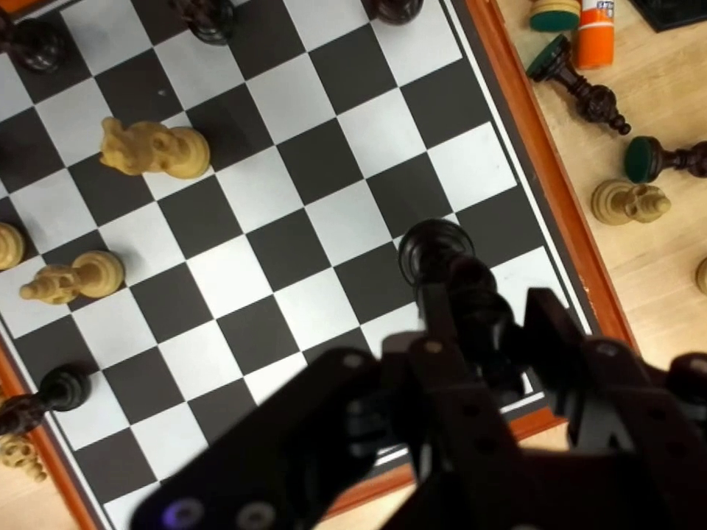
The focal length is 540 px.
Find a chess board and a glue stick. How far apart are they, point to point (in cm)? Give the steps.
Chess board: pixel (345, 107), depth ≈ 31.1 cm
Glue stick: pixel (597, 32), depth ≈ 30.3 cm
Gap across the image ≈ 14.7 cm
Depth gap = 31.1 − 30.3 = 0.8 cm
Straight-line distance = √(gap across the image² + depth gap²) = √(14.7² + 0.8²) = 14.7 cm
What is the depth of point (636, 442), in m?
0.089
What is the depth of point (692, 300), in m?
0.338
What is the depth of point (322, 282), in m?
0.325
